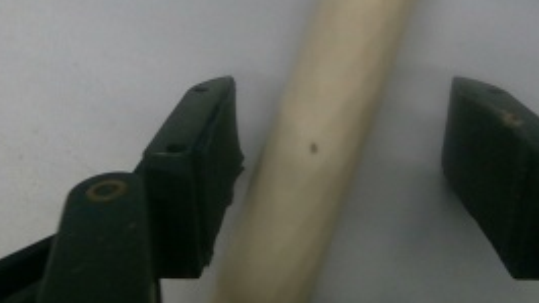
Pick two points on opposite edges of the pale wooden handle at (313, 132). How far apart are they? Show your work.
Actual size ≈ 2.1 cm
Edge pixels: (277, 120), (360, 149)
Apparent size = √((360 − 277)² + (149 − 120)²) = 88 px
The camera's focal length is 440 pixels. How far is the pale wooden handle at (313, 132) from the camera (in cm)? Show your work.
Distance = focal length × actual size ÷ apparent size = 440 × 2.1 ÷ 88 = 10.5 cm
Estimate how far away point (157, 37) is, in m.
0.12
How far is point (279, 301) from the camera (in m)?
0.10
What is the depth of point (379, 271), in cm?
10.8
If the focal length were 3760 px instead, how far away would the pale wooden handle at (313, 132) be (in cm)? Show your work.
Distance = focal length × actual size ÷ apparent size = 3760 × 2.1 ÷ 88 = 89.7 cm
